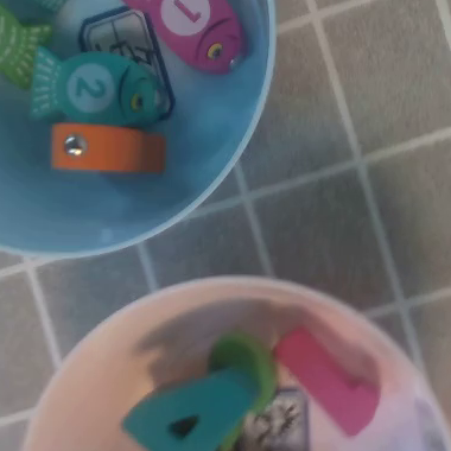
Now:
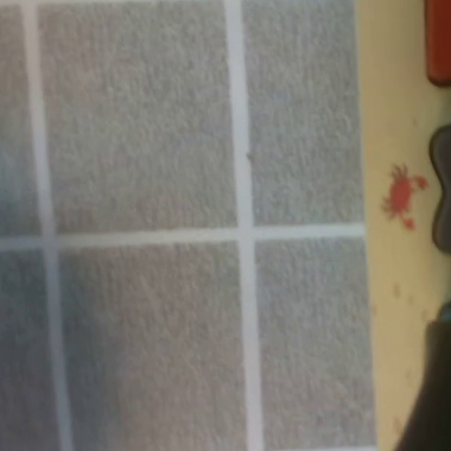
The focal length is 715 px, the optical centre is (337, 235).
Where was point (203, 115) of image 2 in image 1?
[433, 56]
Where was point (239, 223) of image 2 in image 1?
out of view
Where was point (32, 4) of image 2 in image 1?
[318, 19]
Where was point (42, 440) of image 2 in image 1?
[381, 289]
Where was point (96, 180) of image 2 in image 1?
[377, 115]
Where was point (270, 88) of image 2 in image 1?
out of view
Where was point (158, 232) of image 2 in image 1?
[422, 137]
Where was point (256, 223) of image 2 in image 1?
out of view
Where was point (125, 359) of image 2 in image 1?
[421, 223]
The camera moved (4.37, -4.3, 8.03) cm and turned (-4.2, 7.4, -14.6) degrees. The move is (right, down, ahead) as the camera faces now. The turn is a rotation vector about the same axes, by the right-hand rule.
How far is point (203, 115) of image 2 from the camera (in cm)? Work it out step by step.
Match in image 1: (433, 56)
Lens distortion: small
With the camera's turn undone = (433, 56) rotated by (4.2, -7.4, 14.6) degrees = (391, 21)
Shift in x = 391 - 203 = 188 px
Pixels from centre = 391 - 337 = 54 px
Depth = (focal length · move right - pixels from centre · move ahead) / shift = (715 · 4.37 - 54 · 8.03) / 188 = (3124.55 - 433.62) / 188 = 2690.93 / 188 = 14.3 cm
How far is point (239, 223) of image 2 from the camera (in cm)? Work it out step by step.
Match in image 1: out of view, so can't triangulate
Depth ≈ 14.7 cm
